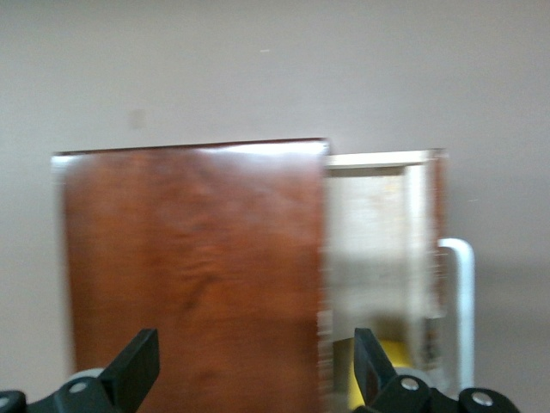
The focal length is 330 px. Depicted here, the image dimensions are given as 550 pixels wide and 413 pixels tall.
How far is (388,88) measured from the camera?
0.443 meters

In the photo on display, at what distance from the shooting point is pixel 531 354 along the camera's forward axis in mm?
430

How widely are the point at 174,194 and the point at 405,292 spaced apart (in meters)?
0.234

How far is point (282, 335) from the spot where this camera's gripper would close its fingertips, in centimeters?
12.7

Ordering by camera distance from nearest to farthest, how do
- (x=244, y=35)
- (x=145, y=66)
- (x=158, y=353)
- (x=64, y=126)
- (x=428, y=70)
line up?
1. (x=158, y=353)
2. (x=428, y=70)
3. (x=244, y=35)
4. (x=145, y=66)
5. (x=64, y=126)

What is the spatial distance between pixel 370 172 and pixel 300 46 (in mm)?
252

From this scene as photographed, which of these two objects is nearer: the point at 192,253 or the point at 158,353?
the point at 158,353

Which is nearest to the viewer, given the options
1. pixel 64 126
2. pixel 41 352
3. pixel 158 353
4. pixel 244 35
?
pixel 158 353

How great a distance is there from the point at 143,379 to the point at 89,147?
520mm

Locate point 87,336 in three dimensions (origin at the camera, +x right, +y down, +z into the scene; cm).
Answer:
(-18.8, 12.5, 32.7)

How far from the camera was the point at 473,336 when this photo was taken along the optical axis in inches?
17.48

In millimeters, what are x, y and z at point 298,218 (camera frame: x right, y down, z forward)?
(17, 7, 272)

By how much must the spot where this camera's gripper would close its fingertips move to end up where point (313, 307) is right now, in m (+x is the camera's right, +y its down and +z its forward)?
(0.040, 0.018, 0.110)

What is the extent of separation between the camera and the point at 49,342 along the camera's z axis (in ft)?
1.968

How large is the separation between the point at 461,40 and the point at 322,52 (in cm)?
17.5

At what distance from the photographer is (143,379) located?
13.4 cm

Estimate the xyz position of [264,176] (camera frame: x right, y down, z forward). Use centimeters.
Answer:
(-1.1, -2.8, 27.6)

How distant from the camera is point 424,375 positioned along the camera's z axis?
28.6 cm

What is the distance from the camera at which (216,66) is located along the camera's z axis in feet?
1.614

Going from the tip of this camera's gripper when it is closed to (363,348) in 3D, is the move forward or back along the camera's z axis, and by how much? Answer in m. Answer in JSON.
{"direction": "back", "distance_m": 0.032}

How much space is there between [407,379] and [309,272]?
0.553 ft

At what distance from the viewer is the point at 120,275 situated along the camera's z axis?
0.312 metres

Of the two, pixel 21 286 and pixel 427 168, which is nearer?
pixel 427 168

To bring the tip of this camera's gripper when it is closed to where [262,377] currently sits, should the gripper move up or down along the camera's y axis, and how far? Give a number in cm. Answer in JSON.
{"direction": "down", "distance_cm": 8.4}

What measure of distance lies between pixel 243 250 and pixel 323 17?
1.163ft

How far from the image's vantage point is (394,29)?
434 millimetres

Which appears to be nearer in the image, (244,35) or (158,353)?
(158,353)
